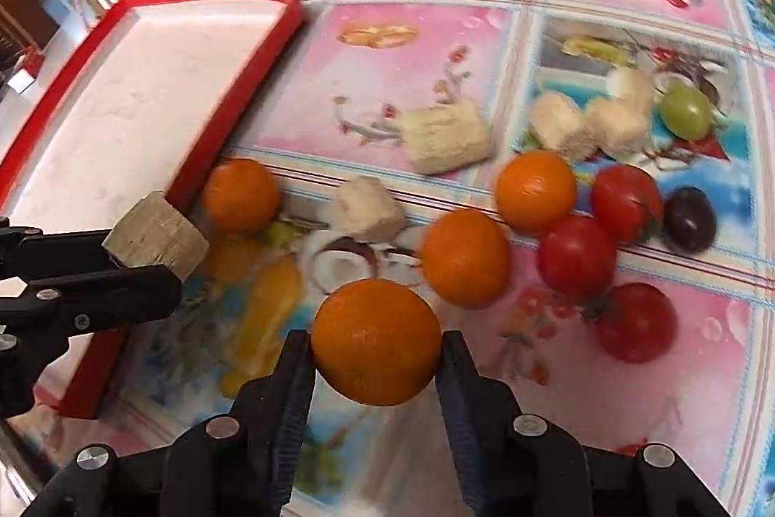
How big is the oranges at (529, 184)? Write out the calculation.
Actual span ≈ 2.9 cm
Edge pixels: (510, 160), (558, 221)
Span in the image = √((558 - 510)² + (221 - 160)²) = 78 px
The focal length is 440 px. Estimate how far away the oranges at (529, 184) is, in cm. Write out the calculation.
Depth = focal length × actual span / span in the image = 440 × 2.9 / 78 = 16.4 cm
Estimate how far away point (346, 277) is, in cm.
19.3
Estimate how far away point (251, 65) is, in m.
0.240
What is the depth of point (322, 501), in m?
0.151
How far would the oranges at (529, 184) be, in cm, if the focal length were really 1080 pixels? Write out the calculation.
Depth = focal length × actual span / span in the image = 1080 × 2.9 / 78 = 40.2 cm
